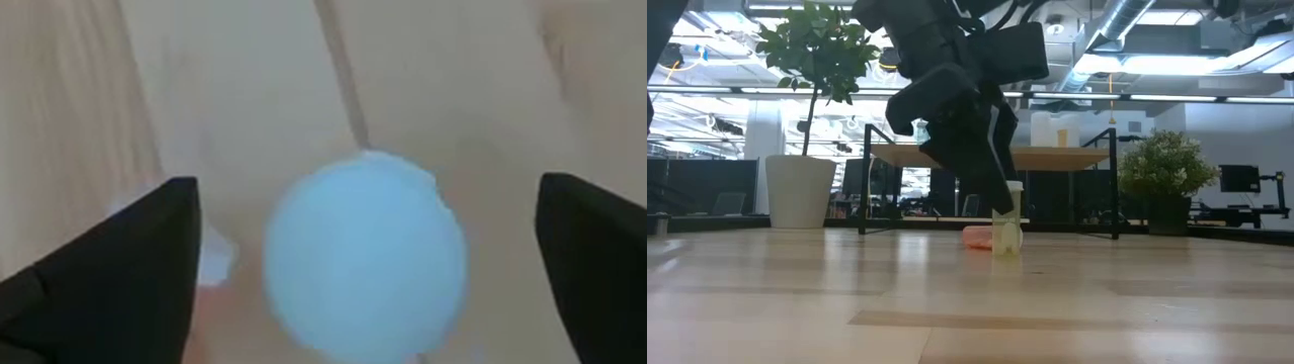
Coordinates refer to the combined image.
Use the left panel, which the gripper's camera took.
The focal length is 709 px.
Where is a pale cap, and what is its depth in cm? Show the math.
Location: (360, 258)
Edge pixels: (318, 169), (412, 359)
Size in the image = √((412 − 318)² + (359 − 169)²) = 212 px
Real size ≈ 2.5 cm
Depth = focal length × real size / size in the image = 709 × 2.5 / 212 = 8.4 cm
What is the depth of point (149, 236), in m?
0.083
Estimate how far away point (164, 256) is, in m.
0.086
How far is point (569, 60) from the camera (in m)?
0.147
